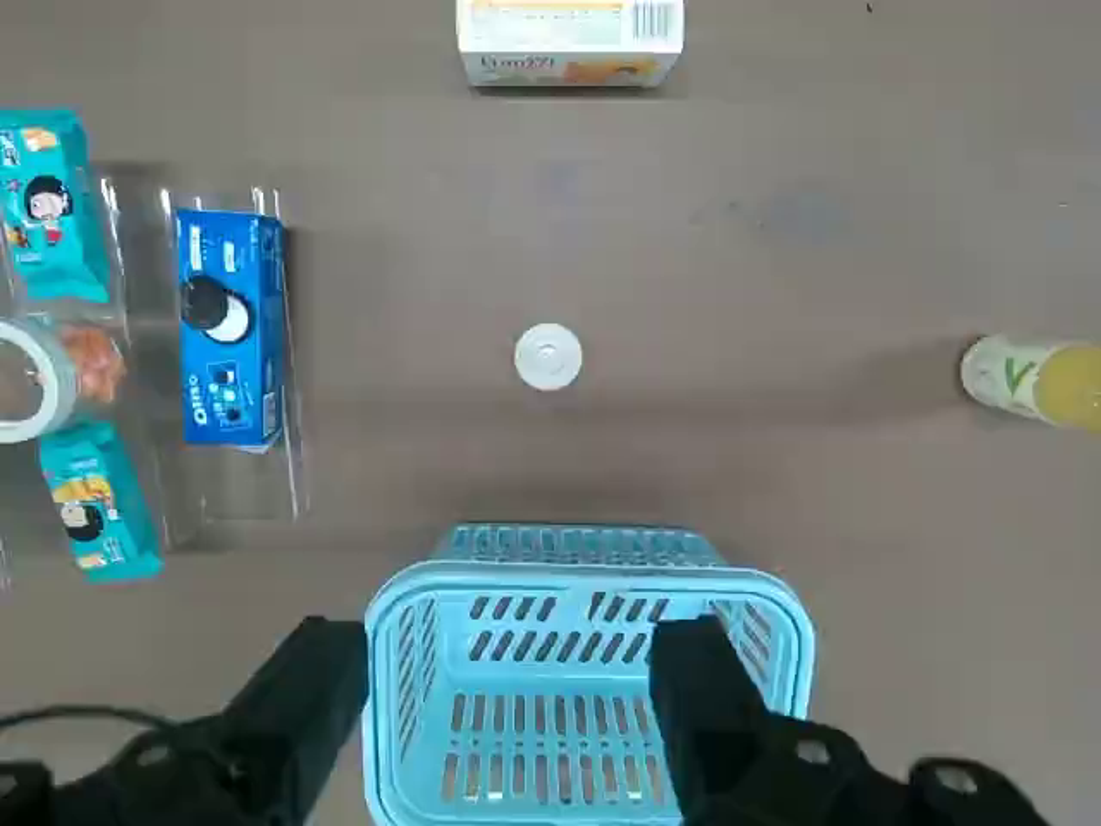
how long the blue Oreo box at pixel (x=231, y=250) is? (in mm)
174 millimeters
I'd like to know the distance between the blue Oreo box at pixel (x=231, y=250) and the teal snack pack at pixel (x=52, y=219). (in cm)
10.7 centimeters
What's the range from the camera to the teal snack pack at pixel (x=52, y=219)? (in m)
0.436 meters
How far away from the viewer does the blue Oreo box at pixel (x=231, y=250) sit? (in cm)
48.5 centimeters
